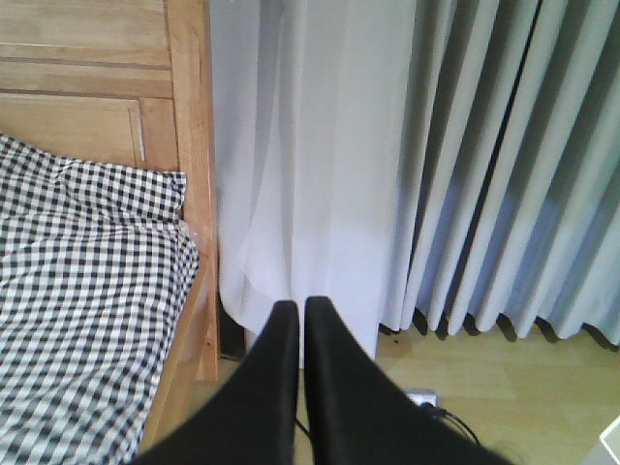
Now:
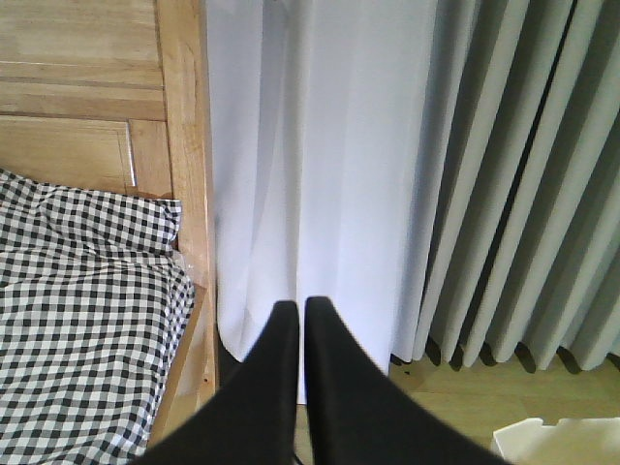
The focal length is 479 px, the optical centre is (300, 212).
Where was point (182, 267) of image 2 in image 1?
[187, 234]
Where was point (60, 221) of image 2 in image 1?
[77, 190]
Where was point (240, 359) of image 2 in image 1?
[240, 324]
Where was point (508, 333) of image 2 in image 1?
[489, 305]
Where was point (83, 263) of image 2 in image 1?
[100, 226]
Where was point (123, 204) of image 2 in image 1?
[134, 176]
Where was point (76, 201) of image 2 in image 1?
[91, 173]
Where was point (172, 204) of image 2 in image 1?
[178, 176]
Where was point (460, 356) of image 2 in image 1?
[445, 325]
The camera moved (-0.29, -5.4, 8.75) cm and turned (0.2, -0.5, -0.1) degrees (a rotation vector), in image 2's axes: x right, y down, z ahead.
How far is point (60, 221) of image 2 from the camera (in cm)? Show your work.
Same point in image 1: (77, 190)
Lens distortion: small
With the camera's turn undone = (77, 190) rotated by (-0.2, 0.5, 0.1) degrees = (82, 191)
Shift in y = 191 - 221 = -30 px
Pixels from centre = 191 - 212 = -21 px
Depth = (focal length * move down - pixels from centre * move ahead) / shift = (479 * (-5.4) - (-21) * 8.75) / (-30) = (-2586.6 - (-183.75)) / (-30) = -2402.85 / (-30) = 80.1 cm
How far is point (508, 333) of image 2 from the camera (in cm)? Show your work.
Same point in image 1: (489, 305)
Lens distortion: small
With the camera's turn undone = (489, 305) rotated by (-0.2, 0.5, 0.1) degrees = (494, 307)
Shift in y = 307 - 333 = -26 px
Pixels from centre = 307 - 212 = 95 px
Depth = (focal length * move down - pixels from centre * move ahead) / shift = (479 * (-5.4) - 95 * 8.75) / (-26) = (-2586.6 - 831.25) / (-26) = -3417.85 / (-26) = 131.5 cm
